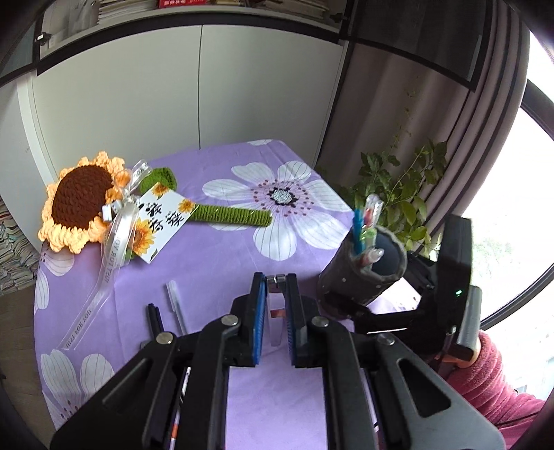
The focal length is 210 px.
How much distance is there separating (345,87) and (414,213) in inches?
23.24

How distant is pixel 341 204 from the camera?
14.93 inches

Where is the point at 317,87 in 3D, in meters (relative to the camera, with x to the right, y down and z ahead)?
(0.150, -0.524, 0.673)

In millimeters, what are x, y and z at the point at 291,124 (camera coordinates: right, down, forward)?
(53, -394, 760)

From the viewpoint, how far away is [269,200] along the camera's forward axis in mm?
359

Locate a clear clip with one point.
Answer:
(275, 313)

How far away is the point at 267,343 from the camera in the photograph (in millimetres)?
205

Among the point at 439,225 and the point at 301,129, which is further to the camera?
the point at 301,129

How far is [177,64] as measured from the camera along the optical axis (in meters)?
0.402

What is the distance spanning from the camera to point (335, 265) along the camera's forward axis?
206mm

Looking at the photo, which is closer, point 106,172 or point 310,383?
point 310,383

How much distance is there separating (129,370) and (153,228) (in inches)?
9.41

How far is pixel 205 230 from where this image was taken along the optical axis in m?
0.297

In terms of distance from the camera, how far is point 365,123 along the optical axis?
0.722 metres

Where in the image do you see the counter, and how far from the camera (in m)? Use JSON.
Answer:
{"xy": [224, 263], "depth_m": 0.266}

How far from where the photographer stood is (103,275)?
7.86 inches

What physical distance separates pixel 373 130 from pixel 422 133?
0.691 feet

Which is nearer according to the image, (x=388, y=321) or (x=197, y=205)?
(x=388, y=321)

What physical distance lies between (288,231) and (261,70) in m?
0.545
